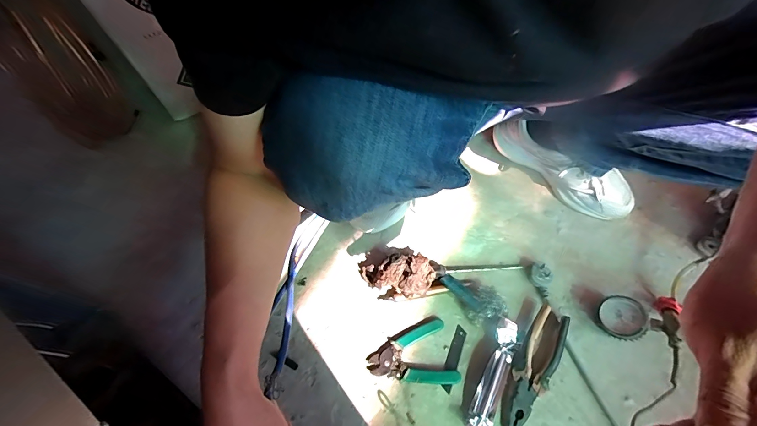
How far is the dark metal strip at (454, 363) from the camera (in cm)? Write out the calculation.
Opposite edges: (459, 325), (448, 393)
Real span: about 10.8 cm
Span in pixels = sqrt((459 - 448)^2 + (393 - 325)^2) = 69 px
Focal length: about 340 px
Distance = focal length * real span / span in pixels = 340 * 10.8 / 69 = 53.2 cm
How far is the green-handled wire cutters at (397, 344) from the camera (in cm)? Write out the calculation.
Opposite edges: (366, 357), (460, 357)
Real span: about 14.4 cm
Span in pixels = 460 - 366 = 94 px
Distance = focal length * real span / span in pixels = 340 * 14.4 / 94 = 52.1 cm
